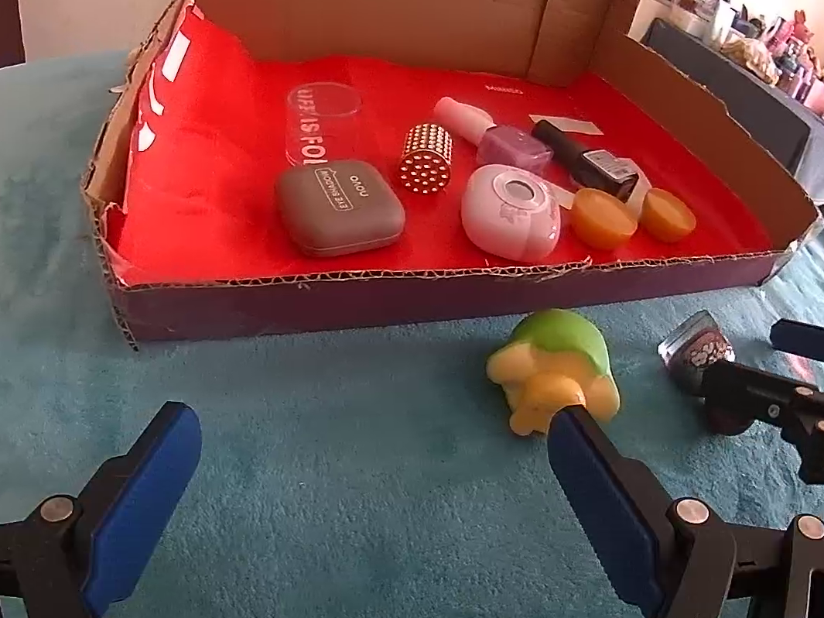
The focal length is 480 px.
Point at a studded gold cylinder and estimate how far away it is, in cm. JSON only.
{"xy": [428, 161], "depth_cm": 21.8}
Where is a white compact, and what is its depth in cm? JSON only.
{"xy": [511, 213], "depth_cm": 19.4}
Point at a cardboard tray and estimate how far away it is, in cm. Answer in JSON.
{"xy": [438, 300], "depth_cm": 15.8}
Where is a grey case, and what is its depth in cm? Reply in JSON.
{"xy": [341, 209], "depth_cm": 18.6}
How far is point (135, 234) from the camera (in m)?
0.144
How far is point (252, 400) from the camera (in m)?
0.146
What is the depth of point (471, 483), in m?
0.137
